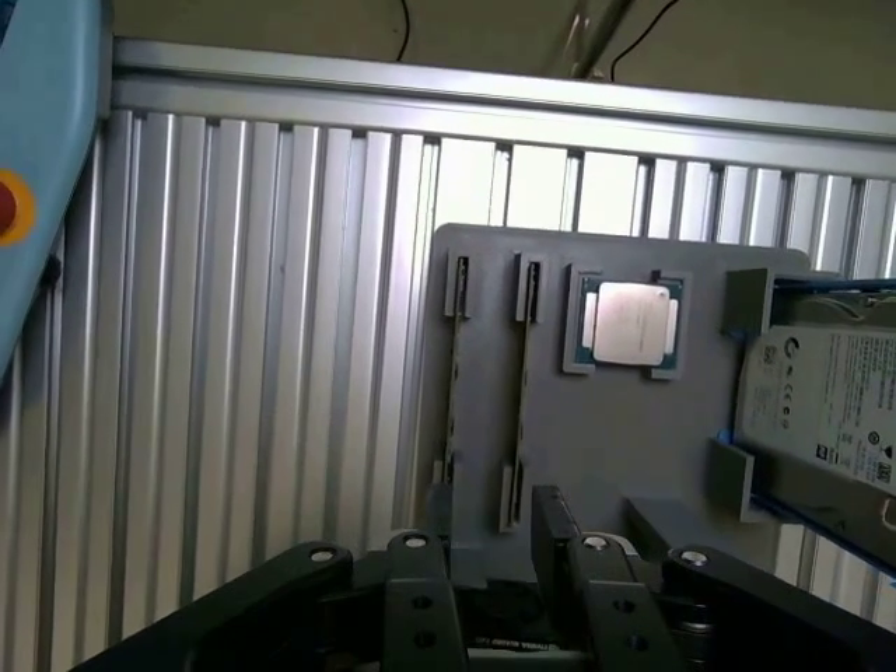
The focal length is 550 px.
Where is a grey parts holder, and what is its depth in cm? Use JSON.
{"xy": [511, 420], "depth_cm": 30.3}
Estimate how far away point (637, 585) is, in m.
0.088
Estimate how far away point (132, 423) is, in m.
0.309
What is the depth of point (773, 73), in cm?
114.1
